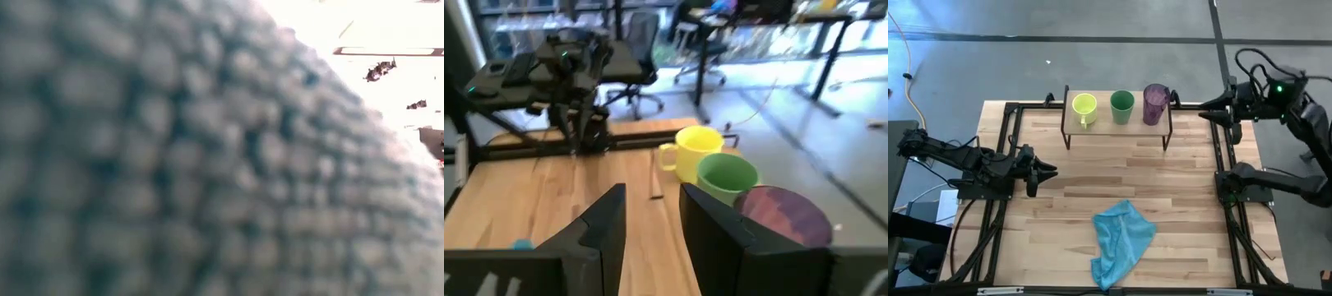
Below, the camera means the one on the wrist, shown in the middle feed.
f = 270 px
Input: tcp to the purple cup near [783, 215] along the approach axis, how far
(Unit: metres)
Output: 0.149 m.
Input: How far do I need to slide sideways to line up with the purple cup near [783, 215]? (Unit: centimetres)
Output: Right 15.6 cm.
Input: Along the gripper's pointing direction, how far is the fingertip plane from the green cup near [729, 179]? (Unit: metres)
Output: 0.282 m.
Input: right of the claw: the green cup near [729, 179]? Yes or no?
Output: Yes.
